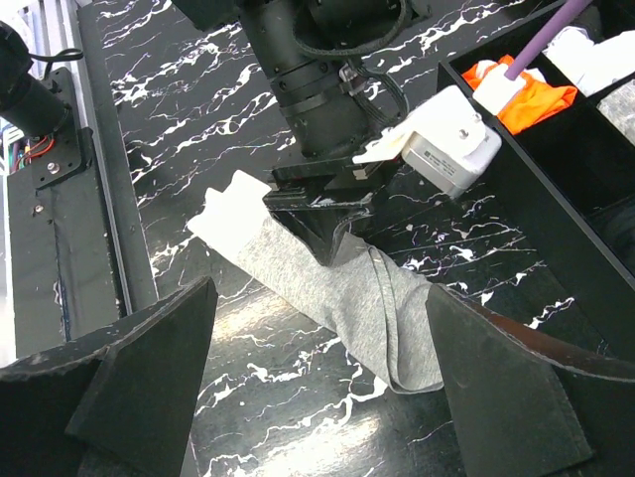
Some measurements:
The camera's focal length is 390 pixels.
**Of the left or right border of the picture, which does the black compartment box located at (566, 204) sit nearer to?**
Right

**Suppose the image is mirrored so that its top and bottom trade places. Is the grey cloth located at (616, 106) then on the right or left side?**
Right

